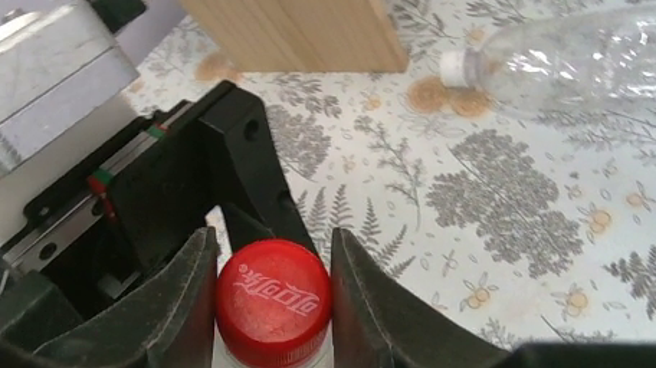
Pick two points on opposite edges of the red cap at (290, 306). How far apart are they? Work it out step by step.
Real size ≈ 1.9 cm
Edges: (217, 306), (331, 306)
Apparent size = 331 - 217 = 114 px
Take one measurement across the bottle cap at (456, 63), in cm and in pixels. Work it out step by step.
Real size ≈ 2.9 cm
Edges: (456, 51), (456, 86)
Apparent size = 86 - 51 = 35 px
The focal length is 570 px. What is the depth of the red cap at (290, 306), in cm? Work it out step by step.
Distance = focal length * real size / apparent size = 570 * 1.9 / 114 = 9.5 cm
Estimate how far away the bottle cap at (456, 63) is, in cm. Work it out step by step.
Distance = focal length * real size / apparent size = 570 * 2.9 / 35 = 47.2 cm
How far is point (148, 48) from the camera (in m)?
0.765
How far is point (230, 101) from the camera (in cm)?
19.3
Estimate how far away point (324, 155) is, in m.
0.524
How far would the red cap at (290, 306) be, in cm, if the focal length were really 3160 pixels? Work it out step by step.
Distance = focal length * real size / apparent size = 3160 * 1.9 / 114 = 52.7 cm
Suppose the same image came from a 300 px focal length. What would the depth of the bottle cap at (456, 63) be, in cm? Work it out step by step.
Distance = focal length * real size / apparent size = 300 * 2.9 / 35 = 24.9 cm
